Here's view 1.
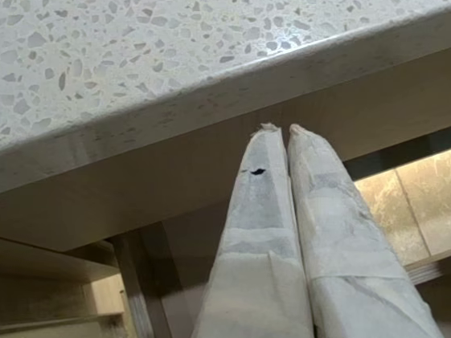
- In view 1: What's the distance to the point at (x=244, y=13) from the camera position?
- The point at (x=244, y=13) sits about 17 cm away.
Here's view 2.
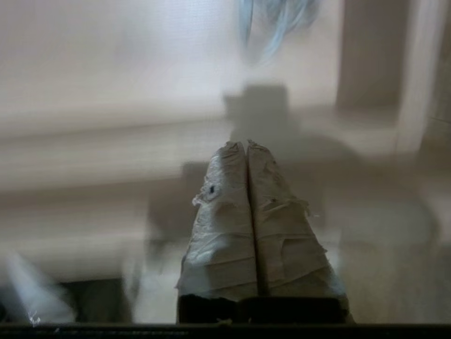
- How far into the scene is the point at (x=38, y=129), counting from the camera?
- 29 cm from the camera.
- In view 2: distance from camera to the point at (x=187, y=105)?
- I'd say 29 cm.
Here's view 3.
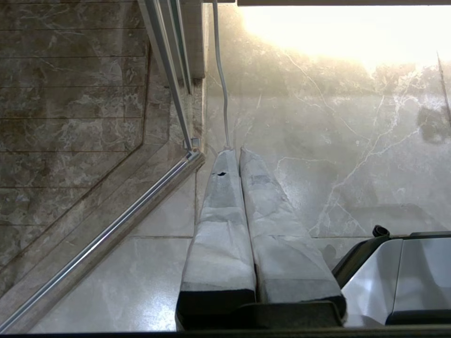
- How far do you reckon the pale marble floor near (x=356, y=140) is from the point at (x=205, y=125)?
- Just about 33 cm.
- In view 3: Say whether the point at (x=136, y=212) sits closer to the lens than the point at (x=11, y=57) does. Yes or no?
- Yes
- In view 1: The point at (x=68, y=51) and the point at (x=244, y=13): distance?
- 6 cm
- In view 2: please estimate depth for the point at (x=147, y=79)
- About 28 cm from the camera.
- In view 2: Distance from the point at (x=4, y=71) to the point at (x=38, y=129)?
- About 6 cm.
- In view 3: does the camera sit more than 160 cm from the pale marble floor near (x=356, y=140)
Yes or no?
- No
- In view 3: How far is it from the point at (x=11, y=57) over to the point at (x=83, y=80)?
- About 18 cm apart.
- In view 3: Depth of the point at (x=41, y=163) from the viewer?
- 59 cm from the camera.
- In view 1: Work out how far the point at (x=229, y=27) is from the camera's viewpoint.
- Depth: 17 cm.
